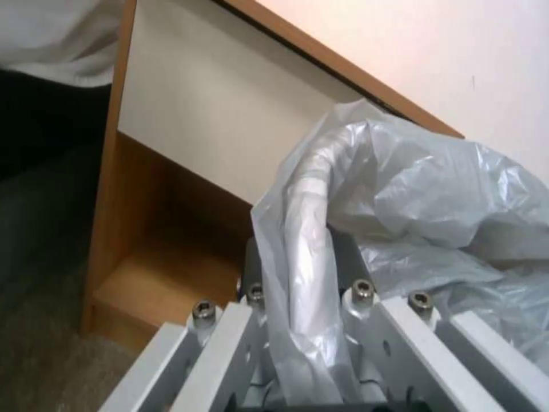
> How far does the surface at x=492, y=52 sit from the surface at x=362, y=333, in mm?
~706 mm
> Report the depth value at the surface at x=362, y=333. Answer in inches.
The surface at x=362, y=333 sits about 3.8 in away.
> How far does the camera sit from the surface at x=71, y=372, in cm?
I'd estimate 40.0 cm.
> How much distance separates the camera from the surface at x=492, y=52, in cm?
Maybe 58.1 cm.
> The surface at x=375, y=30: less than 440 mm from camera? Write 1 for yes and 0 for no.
0
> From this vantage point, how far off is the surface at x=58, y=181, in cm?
46.8 cm from the camera.
